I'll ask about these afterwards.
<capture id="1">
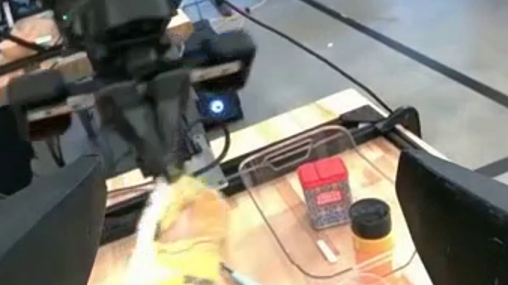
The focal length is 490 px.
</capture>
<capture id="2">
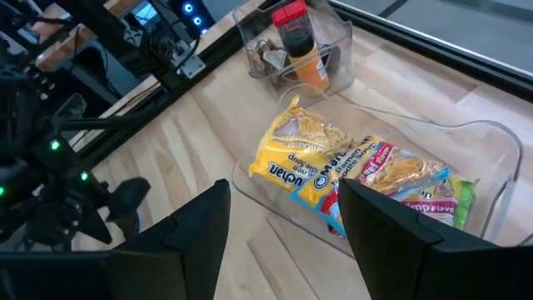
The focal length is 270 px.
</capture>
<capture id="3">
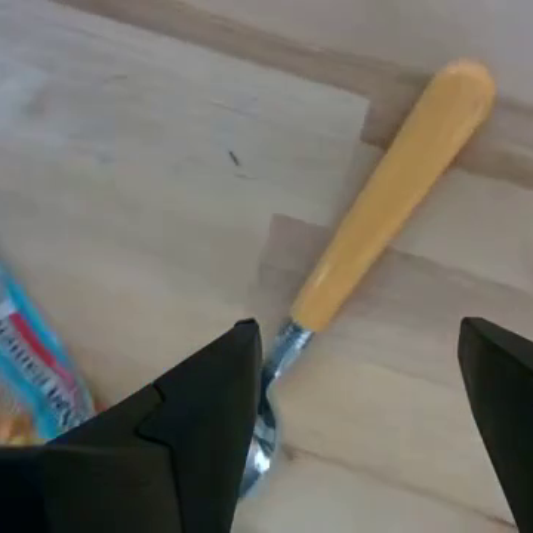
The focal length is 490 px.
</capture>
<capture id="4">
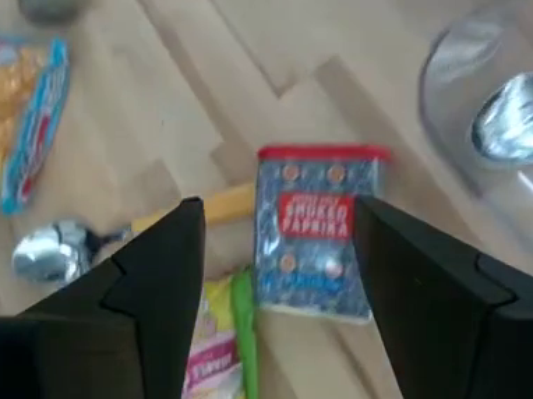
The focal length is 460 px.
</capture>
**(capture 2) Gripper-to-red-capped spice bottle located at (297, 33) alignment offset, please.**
right: 3.8 cm and up: 7.4 cm

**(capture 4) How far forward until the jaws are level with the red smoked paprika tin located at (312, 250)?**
8.9 cm

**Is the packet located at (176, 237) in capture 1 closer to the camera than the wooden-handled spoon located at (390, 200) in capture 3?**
no

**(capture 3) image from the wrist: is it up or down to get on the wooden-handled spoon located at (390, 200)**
up

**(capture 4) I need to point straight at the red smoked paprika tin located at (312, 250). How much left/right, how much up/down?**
right: 2.1 cm and down: 6.7 cm

